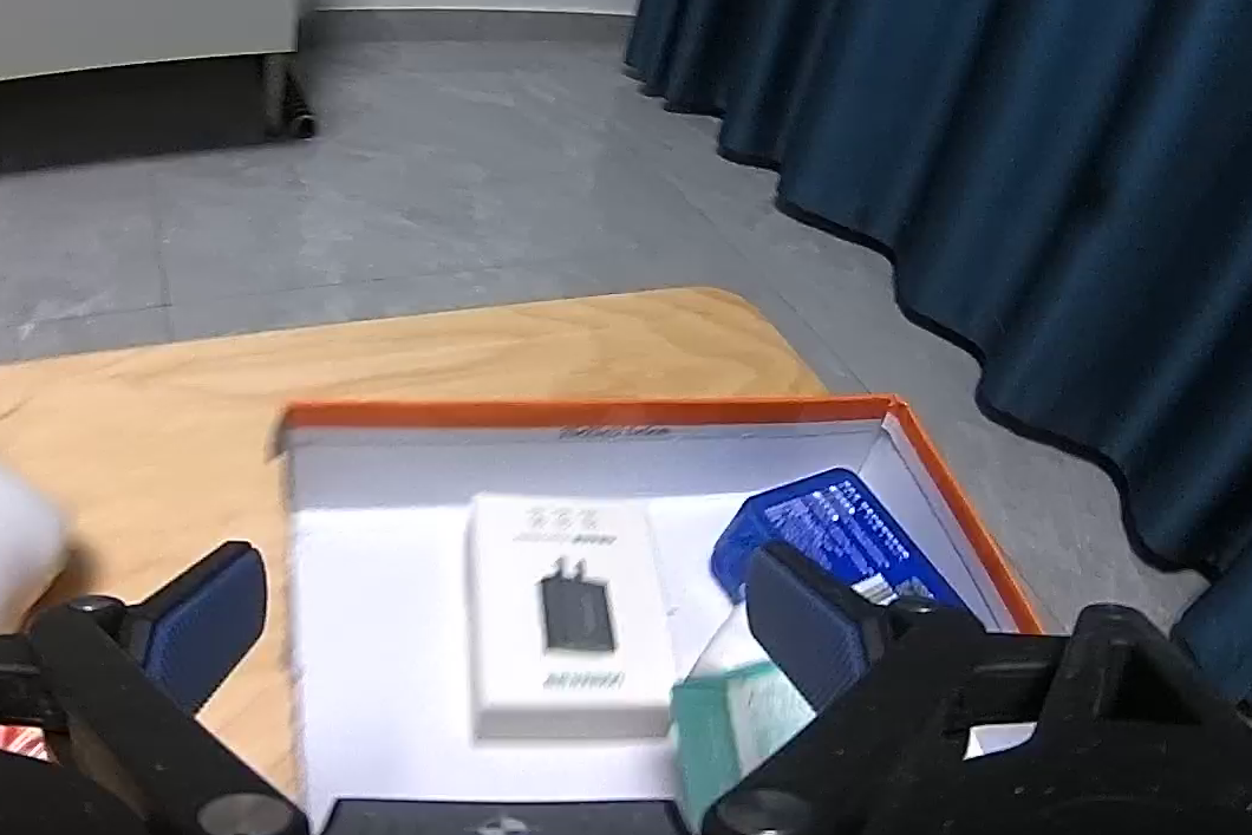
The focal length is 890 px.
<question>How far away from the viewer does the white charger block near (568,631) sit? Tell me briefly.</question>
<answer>I'd say 246mm.</answer>
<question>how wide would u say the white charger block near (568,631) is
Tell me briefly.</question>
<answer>Around 58mm, I'd say.</answer>
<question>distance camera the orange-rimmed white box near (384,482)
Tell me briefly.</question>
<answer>Approximately 295mm.</answer>
